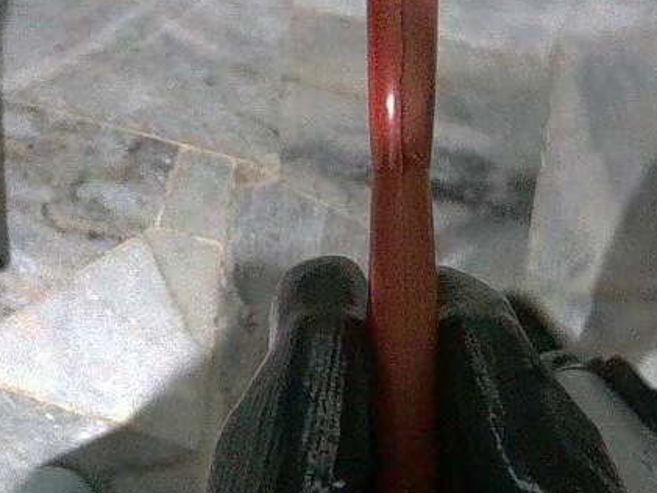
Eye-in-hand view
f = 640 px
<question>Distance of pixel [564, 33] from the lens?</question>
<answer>61.5 centimetres</answer>
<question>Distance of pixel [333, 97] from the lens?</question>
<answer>63.8 centimetres</answer>
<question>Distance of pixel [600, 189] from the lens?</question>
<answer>62.1 centimetres</answer>
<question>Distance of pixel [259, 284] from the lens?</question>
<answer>65.4 centimetres</answer>
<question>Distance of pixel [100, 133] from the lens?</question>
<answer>66.1 centimetres</answer>
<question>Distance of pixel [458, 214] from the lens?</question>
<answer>63.5 centimetres</answer>
